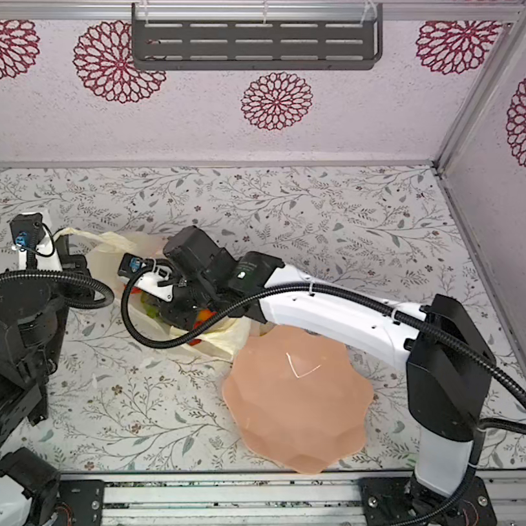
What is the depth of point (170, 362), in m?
0.908
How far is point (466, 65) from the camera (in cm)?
107.1
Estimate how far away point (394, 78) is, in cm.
110.0
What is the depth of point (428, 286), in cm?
102.3
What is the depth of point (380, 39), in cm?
92.5
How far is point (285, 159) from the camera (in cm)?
128.0
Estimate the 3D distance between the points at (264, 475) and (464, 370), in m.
0.430
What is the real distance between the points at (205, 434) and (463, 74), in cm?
94.4
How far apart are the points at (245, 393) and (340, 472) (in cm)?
19.6
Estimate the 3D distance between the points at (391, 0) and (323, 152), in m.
0.421
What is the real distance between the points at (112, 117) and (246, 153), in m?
0.359
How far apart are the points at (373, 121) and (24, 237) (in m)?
0.944
